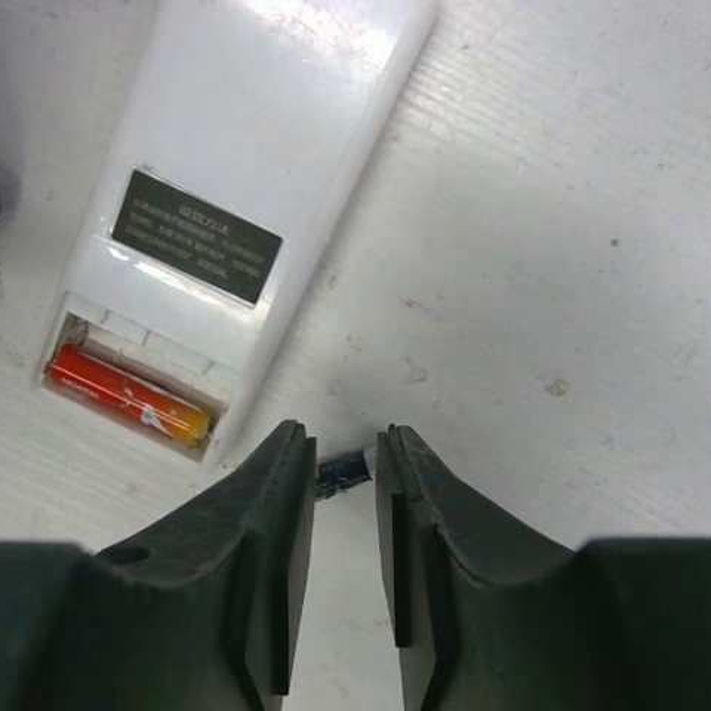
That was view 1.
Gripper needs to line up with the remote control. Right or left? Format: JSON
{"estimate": "left"}
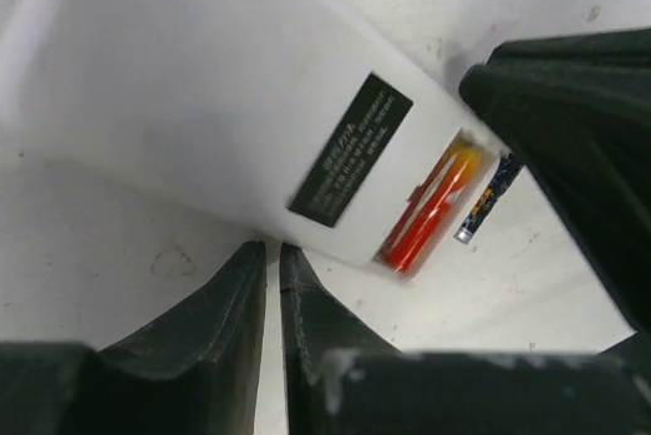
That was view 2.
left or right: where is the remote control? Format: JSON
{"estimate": "left"}
